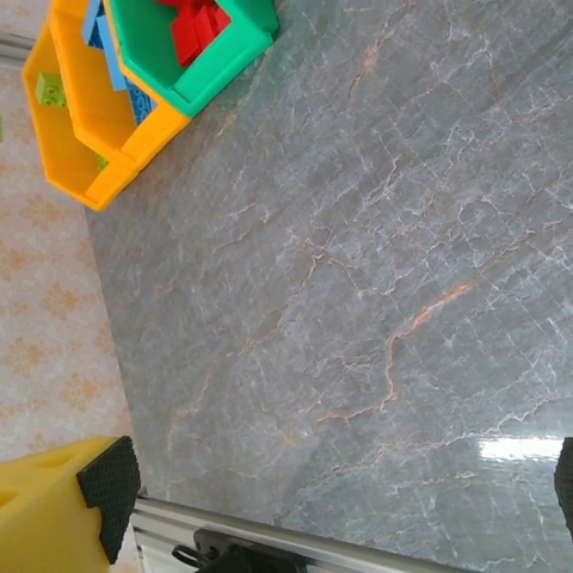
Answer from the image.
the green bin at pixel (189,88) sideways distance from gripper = left by 5.2 inches
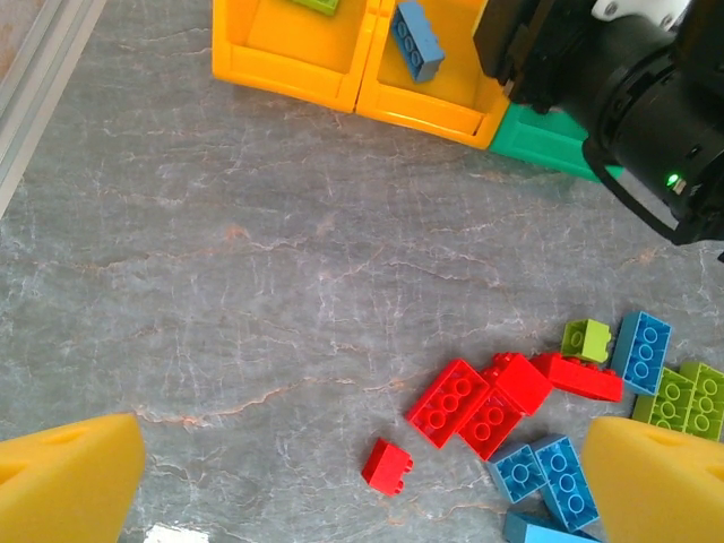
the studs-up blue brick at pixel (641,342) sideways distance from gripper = right by 9.5 inches
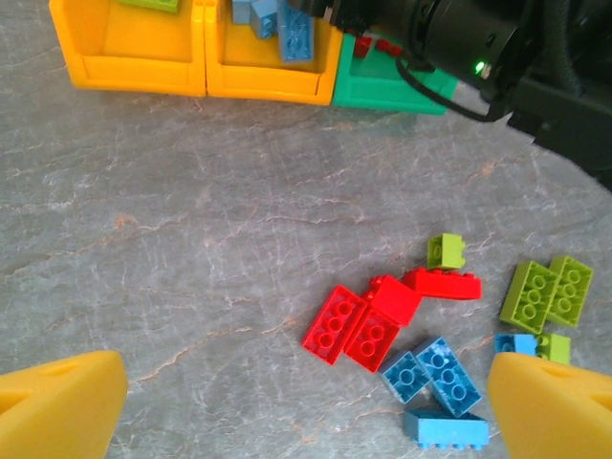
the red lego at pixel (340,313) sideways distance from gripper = right by 1.2 inches
